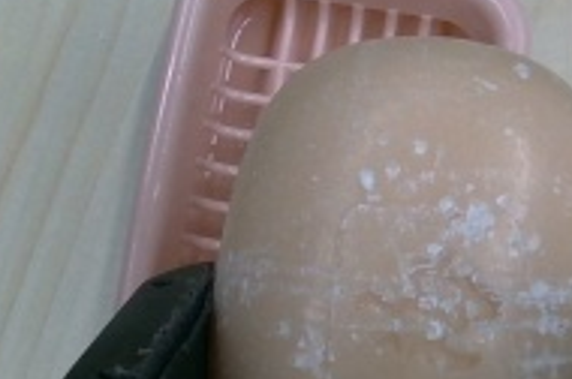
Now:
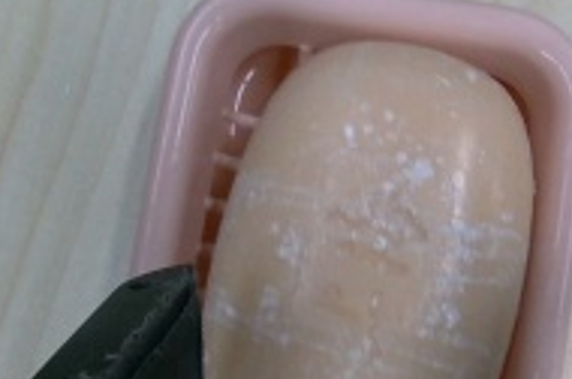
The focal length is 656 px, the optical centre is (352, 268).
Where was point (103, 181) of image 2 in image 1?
[129, 114]
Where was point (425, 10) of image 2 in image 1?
out of view
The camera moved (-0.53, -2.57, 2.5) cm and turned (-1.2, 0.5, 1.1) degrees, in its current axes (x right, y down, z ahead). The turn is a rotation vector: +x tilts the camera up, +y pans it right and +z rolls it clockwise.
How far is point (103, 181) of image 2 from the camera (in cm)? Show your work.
Match in image 1: (129, 114)
Lens distortion: small
Corrected for the turn = (129, 114) rotated by (1.2, -0.5, -1.1) degrees = (118, 103)
Disparity in y = 103 - 181 = -78 px
Pixels from centre = 103 - 268 = -165 px
Depth = (focal length * move down - pixels from centre * move ahead) / disparity = (656 * (-2.57) - (-165) * 2.5) / (-78) = (-1685.92 - (-412.5)) / (-78) = -1273.42 / (-78) = 16.3 cm
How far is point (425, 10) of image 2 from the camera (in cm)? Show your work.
Match in image 1: out of view, so can't triangulate
Depth by eye ~ 13.2 cm
